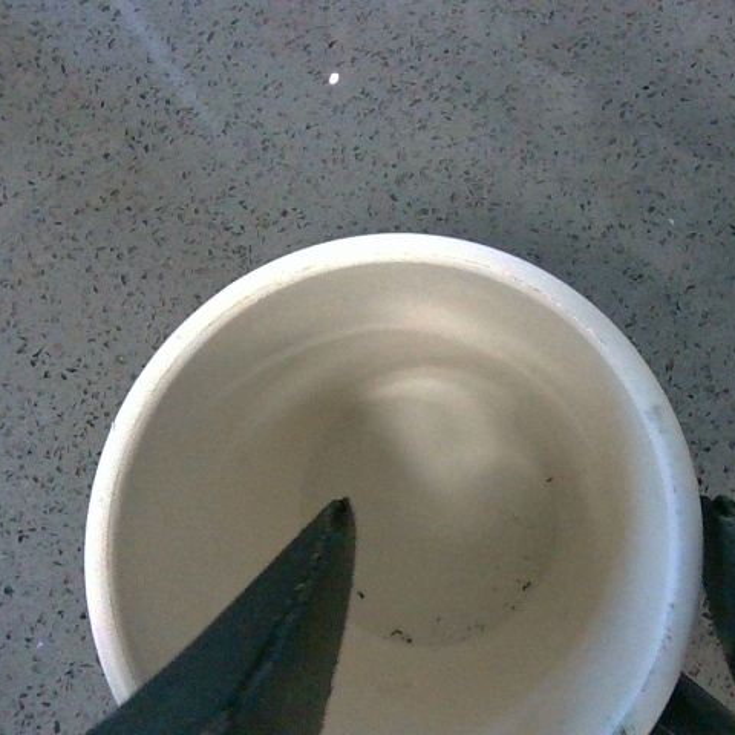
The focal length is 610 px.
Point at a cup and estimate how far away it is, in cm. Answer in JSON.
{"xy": [423, 383], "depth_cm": 16.5}
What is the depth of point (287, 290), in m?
0.103
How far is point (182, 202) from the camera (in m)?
0.198
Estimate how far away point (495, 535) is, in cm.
17.0
